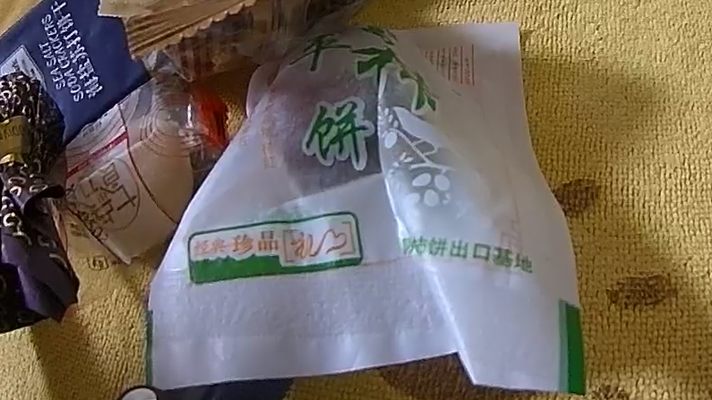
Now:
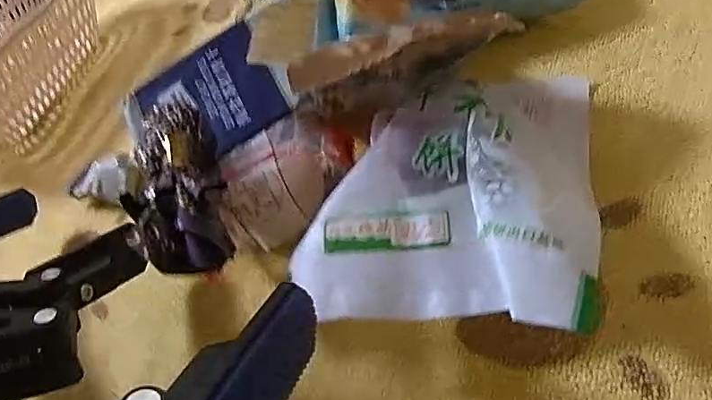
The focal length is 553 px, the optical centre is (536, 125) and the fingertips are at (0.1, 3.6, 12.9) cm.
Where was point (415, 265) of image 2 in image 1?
[316, 294]
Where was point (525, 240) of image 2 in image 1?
[477, 259]
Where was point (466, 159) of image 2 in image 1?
[377, 139]
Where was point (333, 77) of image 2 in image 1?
[194, 26]
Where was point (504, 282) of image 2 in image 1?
[448, 313]
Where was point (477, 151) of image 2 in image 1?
[394, 128]
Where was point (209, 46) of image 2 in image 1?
out of view
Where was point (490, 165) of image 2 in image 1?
[414, 149]
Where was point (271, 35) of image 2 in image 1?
out of view
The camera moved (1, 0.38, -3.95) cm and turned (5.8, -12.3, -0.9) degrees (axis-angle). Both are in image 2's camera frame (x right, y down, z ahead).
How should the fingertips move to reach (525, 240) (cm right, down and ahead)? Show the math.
In image 1: (477, 259)
Lens distortion: small
Corrected for the turn = (477, 259) rotated by (-5.8, 12.3, 0.9) degrees = (594, 320)
Shift in y = 320 - 240 = 80 px
Pixels from centre = 320 - 125 = 195 px
Depth = (focal length · move down - pixels from centre · move ahead) / shift = (553 · 0.38 - 195 · (-3.95)) / 80 = (210.14 - (-770.25)) / 80 = 980.39 / 80 = 12.3 cm
Right of the camera = (x - centre x) · depth / focal length = (525 - 536) · 12.3 / 553 = -0.2 cm
Down from the camera = (y - centre y) · depth / focal length = (240 - 125) · 12.3 / 553 = 2.6 cm
From the fingertips = (right, down, depth) - fingertips = (-0.2, 2.6, 12.3) - (0.1, 3.6, 12.9) = (-0.3, -1.0, -0.6) cm
Between the fingers? maybe
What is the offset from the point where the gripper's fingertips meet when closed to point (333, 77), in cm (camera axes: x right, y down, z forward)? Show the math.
In image 1: (194, 26)
Lens distortion: too large to triangulate
Estimated depth ≈ 14.2 cm
Right of the camera ≈ -5.5 cm
Down from the camera ≈ -1.3 cm
From the fingertips = (right, down, depth) - fingertips = (-5.5, -1.3, 14.2) - (0.1, 3.6, 12.9) = (-5.6, -4.9, 1.3) cm
Between the fingers? no
